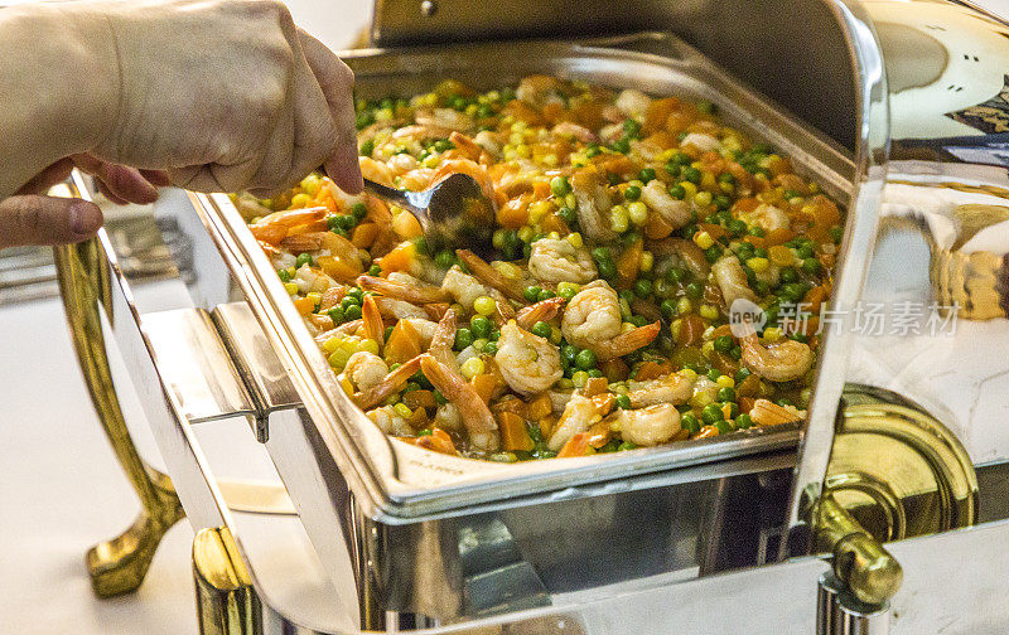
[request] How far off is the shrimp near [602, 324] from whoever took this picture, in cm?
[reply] 102.7 centimeters, roughly.
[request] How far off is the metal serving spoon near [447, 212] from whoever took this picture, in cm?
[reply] 113.1 centimeters, roughly.
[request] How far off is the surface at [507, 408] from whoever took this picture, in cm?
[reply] 97.6 centimeters, roughly.
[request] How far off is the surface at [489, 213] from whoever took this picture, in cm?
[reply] 115.6 centimeters, roughly.
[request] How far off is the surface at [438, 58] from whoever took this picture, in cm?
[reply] 140.4 centimeters, roughly.
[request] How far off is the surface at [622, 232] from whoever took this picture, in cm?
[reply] 114.1 centimeters, roughly.
